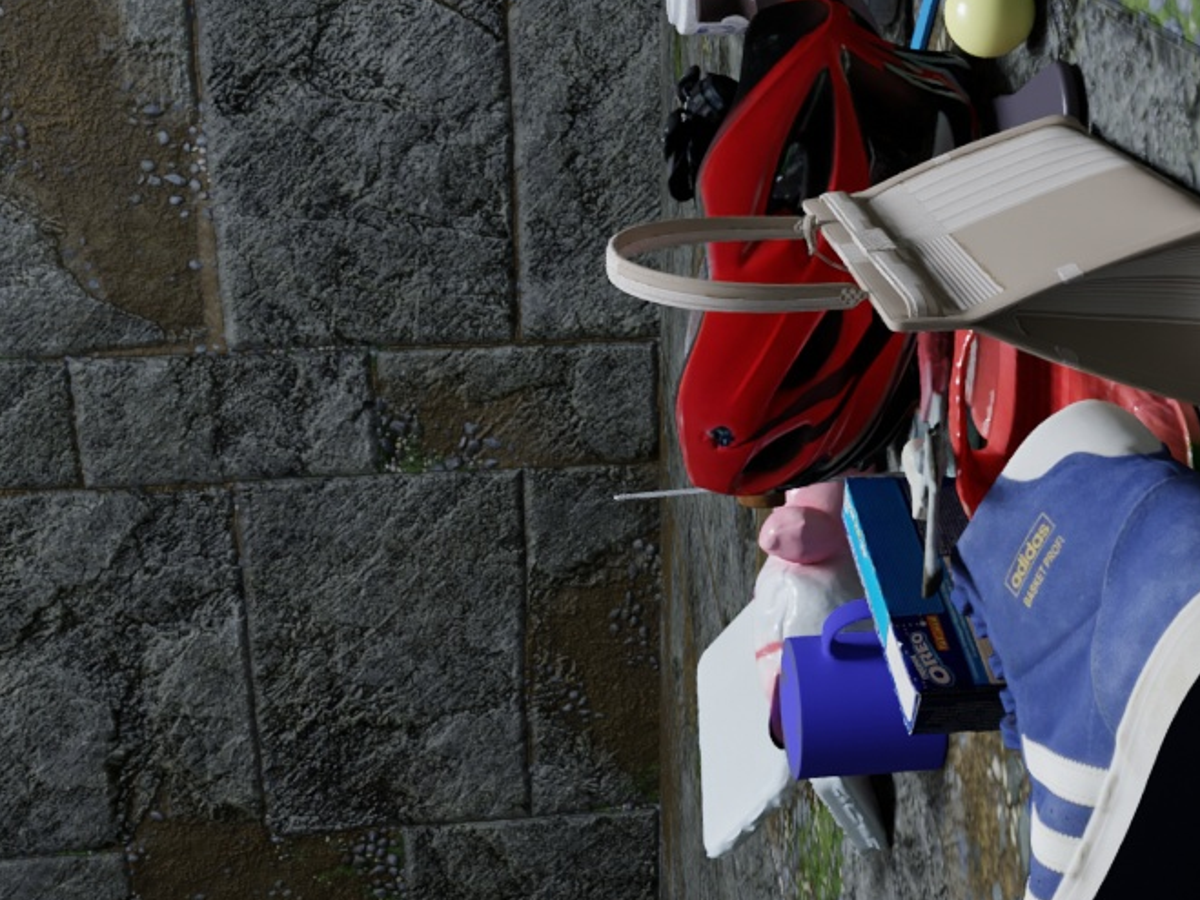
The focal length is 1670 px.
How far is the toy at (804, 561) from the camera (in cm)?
108.0
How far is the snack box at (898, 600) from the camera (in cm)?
73.5
